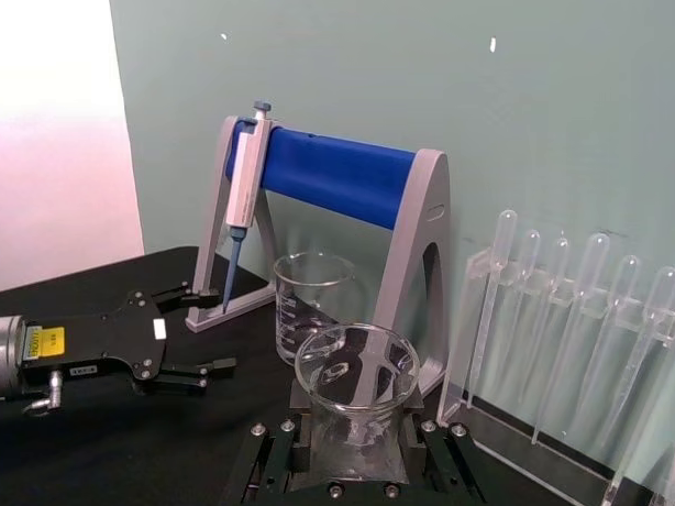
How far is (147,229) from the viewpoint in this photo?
100.8 centimetres

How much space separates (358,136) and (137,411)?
1.249ft

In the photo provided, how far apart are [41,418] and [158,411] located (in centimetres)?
10.8

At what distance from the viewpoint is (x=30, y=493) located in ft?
1.118

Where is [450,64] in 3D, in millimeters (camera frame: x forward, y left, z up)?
(413, -108, 180)

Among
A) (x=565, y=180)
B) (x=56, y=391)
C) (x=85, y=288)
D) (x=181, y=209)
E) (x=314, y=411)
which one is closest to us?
(x=314, y=411)

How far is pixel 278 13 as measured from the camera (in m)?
0.548

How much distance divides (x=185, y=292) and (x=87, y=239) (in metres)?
0.713

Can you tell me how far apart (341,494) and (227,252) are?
696mm

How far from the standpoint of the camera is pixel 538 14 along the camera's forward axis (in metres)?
0.350

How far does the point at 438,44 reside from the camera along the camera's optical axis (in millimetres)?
415

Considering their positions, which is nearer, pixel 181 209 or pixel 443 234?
pixel 443 234

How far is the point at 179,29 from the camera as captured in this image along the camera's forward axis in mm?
707

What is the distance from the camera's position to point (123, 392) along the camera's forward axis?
450 millimetres

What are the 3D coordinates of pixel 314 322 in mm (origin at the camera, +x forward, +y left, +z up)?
(482, 25, -78)

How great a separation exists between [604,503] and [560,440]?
8.3cm

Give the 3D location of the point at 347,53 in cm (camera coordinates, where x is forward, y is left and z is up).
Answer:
(49.0, -1.2, 22.7)

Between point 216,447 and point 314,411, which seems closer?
point 314,411

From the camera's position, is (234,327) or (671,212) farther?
(234,327)

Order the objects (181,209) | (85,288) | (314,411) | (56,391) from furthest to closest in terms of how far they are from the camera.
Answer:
(181,209), (85,288), (56,391), (314,411)

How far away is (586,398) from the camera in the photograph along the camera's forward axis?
399 mm

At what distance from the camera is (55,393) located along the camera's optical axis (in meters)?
0.294

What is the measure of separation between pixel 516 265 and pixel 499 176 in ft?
0.309
